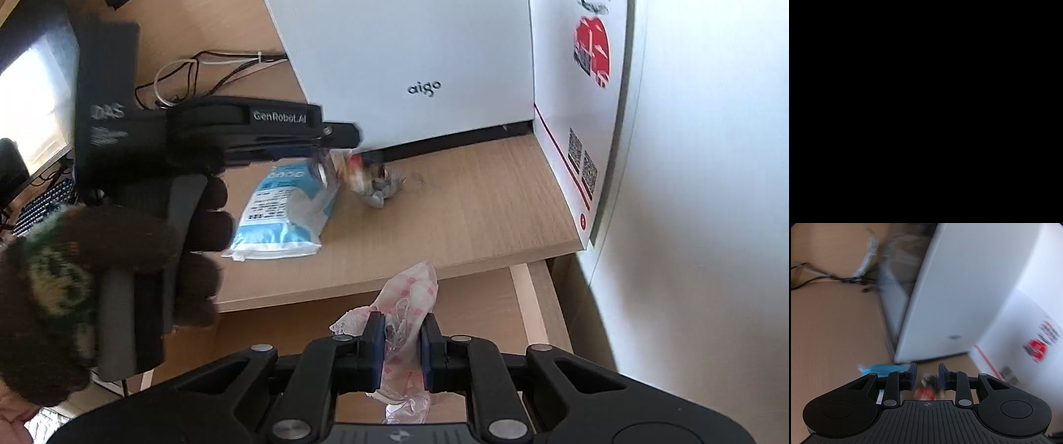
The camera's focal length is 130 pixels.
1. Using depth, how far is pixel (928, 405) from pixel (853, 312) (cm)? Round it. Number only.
32
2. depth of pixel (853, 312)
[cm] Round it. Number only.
29
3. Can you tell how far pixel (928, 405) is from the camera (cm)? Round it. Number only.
6
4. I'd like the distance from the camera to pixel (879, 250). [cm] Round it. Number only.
36
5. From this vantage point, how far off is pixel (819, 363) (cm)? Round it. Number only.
16
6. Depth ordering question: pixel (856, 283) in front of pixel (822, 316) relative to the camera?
no
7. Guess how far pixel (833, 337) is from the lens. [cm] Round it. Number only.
21
